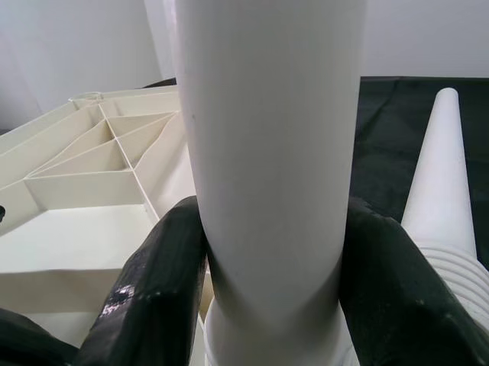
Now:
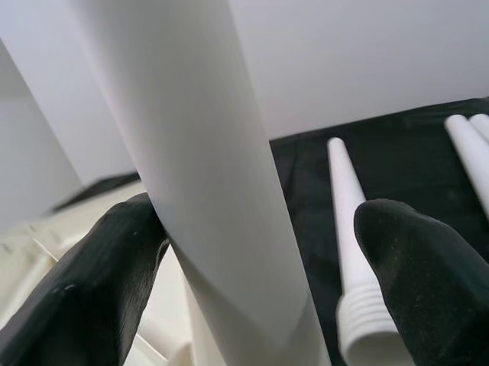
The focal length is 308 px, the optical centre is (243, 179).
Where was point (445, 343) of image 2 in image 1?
on the gripper
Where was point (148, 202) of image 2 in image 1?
on the gripper
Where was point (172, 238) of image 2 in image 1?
on the gripper
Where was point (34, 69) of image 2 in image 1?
out of view
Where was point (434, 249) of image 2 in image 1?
on the gripper
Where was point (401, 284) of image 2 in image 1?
on the gripper
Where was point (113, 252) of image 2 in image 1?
on the gripper
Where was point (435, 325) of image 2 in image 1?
on the gripper
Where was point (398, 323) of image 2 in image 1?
on the gripper
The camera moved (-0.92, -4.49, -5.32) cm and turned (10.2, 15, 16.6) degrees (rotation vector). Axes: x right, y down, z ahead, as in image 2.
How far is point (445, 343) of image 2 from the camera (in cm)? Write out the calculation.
Same point in image 1: it moves with the camera, so can't triangulate
Depth ≈ 6.0 cm
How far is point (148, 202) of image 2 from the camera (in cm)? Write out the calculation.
Same point in image 1: it moves with the camera, so can't triangulate
Depth ≈ 8.0 cm
